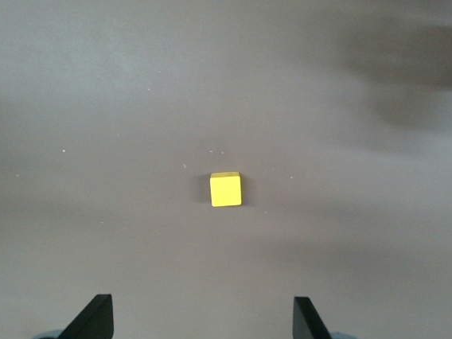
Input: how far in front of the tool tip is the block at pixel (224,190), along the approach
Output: Approximately 34.9 centimeters.
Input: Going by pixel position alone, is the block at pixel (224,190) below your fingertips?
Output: No.
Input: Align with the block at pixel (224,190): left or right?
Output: It's right for the block at pixel (224,190).
